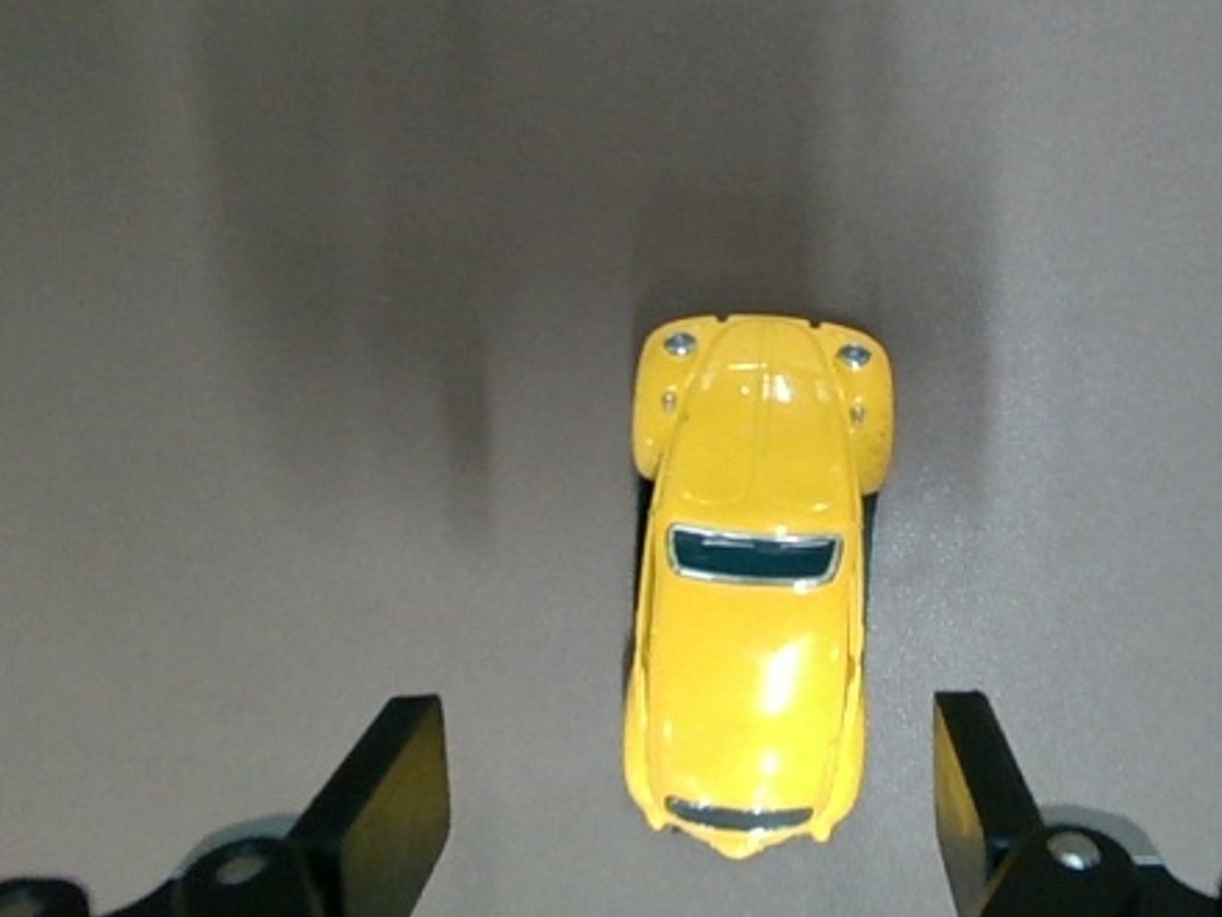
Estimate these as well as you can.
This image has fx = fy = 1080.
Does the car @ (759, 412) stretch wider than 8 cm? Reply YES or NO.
NO.
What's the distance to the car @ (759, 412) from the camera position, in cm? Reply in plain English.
It's roughly 17.2 cm from the lens.
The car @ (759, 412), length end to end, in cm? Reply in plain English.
Somewhere around 9.1 cm.
